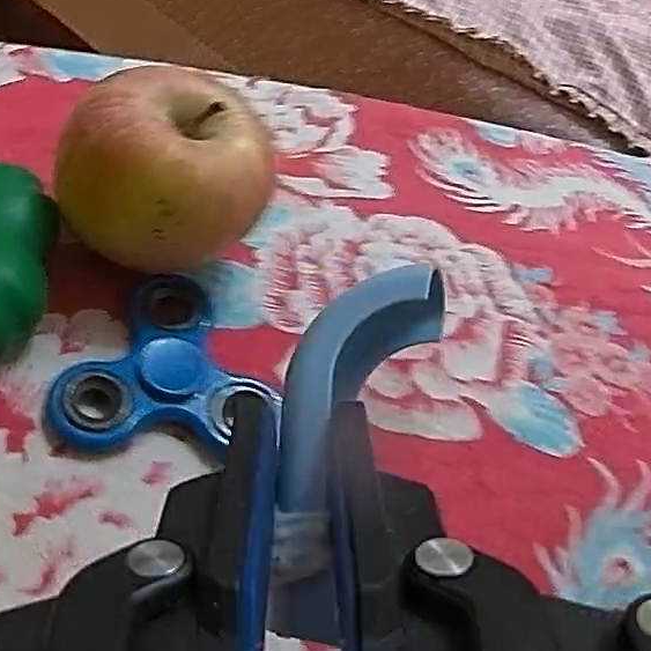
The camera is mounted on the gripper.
Q: If a robot asked for the item further left, in the camera's view, chose wrongly, which did it take, the blue tube at (391, 311) or the apple at (167, 170)?
A: The blue tube.
Q: To tow the blue fidget spinner at (167, 379) closer to the centre of the photo, which side of it should the rope be tied to, left or right?
A: Right.
Q: If the photo is trimmed a little at a time from the bottom, which of the apple at (167, 170) or the blue tube at (391, 311) gets cut off first?
A: The blue tube.
Q: Reading the scene right to left like a line of text, which comes first, the blue fidget spinner at (167, 379) or the blue tube at (391, 311)?
A: The blue tube.
